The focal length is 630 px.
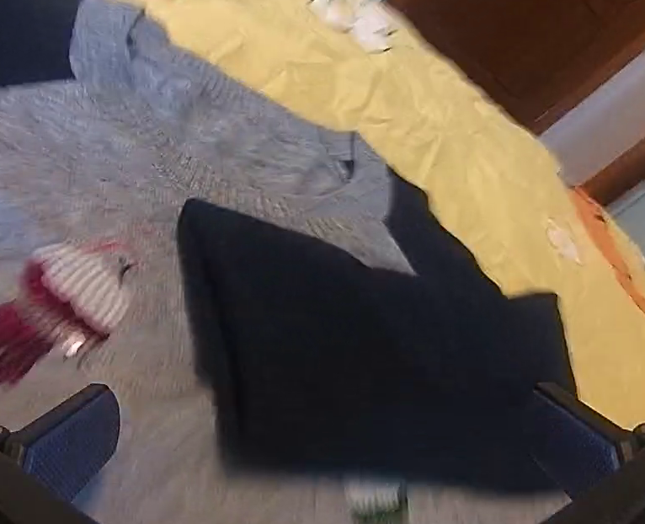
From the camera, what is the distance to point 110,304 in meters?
0.196

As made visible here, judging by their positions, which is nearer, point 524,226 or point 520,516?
point 520,516

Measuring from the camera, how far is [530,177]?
0.592m

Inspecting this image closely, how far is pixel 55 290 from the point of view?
0.603 feet

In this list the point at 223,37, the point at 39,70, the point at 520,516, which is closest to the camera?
the point at 39,70

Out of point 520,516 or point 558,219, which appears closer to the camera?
point 520,516

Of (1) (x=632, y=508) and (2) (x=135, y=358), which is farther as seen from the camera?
(2) (x=135, y=358)

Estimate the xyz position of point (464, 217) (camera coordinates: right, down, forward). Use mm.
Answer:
(100, -31, 437)

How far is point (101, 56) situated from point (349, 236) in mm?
145

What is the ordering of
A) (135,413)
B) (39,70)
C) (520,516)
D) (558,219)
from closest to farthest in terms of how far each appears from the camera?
(135,413) → (39,70) → (520,516) → (558,219)

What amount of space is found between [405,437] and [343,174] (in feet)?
0.493

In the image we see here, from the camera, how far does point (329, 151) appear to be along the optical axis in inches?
13.56

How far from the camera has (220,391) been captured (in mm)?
206

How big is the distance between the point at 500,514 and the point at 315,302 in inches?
5.35

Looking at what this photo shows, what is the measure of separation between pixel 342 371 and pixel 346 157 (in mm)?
149

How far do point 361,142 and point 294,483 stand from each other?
8.85 inches

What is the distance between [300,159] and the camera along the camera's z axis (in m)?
0.322

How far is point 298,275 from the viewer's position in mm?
253

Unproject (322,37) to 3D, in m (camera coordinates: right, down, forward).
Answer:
(0.000, -0.157, 0.423)

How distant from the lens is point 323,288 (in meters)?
0.258

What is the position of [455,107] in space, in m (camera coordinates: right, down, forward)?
(0.119, -0.137, 0.540)

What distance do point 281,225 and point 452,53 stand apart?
2.182m

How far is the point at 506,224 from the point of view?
0.486 metres
